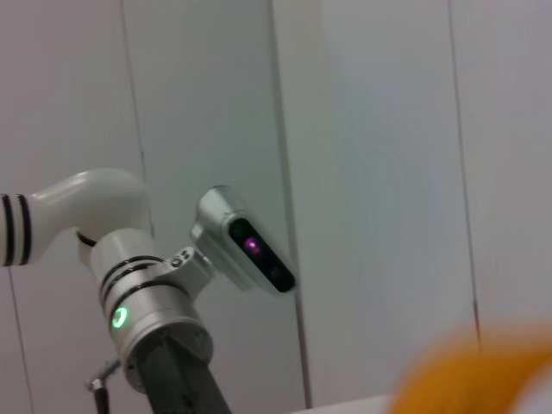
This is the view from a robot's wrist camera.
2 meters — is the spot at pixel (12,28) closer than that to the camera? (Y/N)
Y
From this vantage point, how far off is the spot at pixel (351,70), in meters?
That's 0.854 meters.
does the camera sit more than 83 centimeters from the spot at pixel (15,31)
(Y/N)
Y
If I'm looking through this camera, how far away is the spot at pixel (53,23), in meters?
The depth is 1.361 meters.
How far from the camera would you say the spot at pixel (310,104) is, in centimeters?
Roughly 116.8 centimeters from the viewpoint.
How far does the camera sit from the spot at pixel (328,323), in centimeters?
The depth is 125.7 centimeters.
